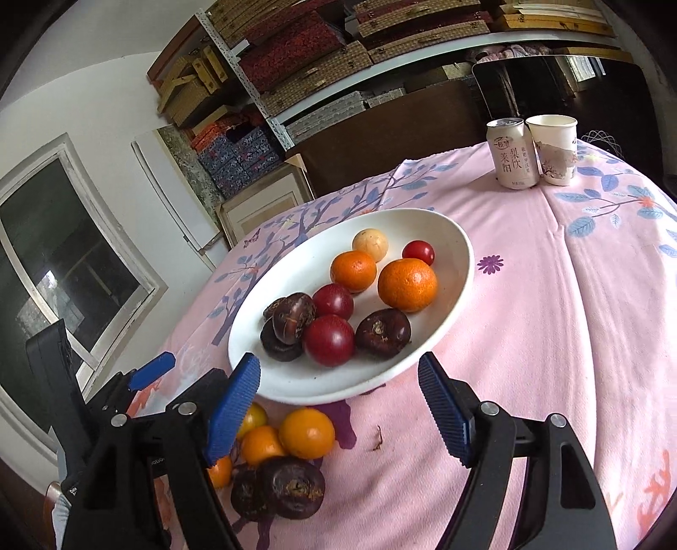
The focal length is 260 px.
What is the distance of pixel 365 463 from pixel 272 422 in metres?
0.094

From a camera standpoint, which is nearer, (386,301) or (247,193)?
(386,301)

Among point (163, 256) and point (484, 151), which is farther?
point (163, 256)

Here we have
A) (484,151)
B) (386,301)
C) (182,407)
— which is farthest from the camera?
(484,151)

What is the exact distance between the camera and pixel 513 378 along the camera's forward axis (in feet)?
0.428

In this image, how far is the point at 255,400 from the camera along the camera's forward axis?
0.735ft

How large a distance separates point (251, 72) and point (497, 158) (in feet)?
3.637

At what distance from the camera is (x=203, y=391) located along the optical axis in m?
0.082

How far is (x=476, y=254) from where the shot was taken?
0.226m

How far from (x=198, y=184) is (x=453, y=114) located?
4.706ft

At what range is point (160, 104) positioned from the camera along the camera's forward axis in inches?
39.79

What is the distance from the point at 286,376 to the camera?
21.3 cm

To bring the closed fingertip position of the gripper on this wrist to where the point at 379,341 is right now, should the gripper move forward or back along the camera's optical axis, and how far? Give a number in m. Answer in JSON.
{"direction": "forward", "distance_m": 0.046}

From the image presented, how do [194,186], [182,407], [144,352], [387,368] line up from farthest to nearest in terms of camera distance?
[194,186] → [144,352] → [387,368] → [182,407]

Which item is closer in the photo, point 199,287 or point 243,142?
point 243,142

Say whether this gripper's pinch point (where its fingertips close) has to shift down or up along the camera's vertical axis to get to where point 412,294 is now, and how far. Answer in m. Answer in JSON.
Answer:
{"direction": "up", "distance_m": 0.032}

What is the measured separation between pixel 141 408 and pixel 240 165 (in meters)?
1.386

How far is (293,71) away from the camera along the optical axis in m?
0.798

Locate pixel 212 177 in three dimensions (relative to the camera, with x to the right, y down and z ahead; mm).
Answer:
(-808, -706, 1402)

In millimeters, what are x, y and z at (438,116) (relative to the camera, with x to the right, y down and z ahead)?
(391, -684, 818)

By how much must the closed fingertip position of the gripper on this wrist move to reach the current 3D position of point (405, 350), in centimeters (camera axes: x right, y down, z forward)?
(4.4, 0.6, 4.4)

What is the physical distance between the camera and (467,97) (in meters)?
0.720

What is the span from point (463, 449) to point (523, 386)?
9.7cm

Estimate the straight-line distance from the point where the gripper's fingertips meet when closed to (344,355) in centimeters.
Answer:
5.5

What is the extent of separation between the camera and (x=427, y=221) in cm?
26.0

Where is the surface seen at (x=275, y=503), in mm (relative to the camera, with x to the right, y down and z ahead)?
(-37, 124, 110)

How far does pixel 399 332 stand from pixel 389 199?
0.303 meters
